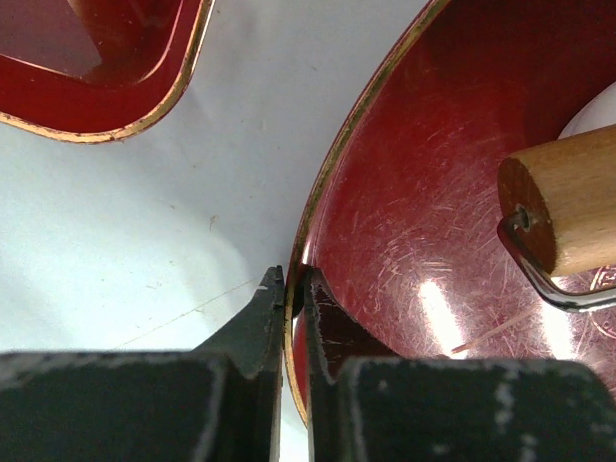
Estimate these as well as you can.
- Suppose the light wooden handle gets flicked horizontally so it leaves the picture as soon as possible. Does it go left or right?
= right
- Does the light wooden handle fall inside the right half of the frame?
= yes
